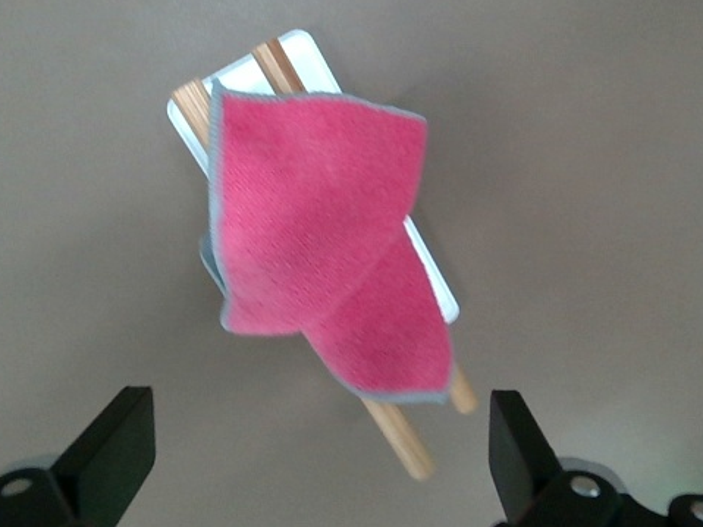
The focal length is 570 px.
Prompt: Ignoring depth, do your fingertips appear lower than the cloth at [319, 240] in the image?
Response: Yes.

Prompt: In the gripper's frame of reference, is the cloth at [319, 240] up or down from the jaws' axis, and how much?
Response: 2.9cm up.

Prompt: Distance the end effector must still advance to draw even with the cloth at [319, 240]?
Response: 10.0cm forward.

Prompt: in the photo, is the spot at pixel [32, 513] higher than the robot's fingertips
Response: No.

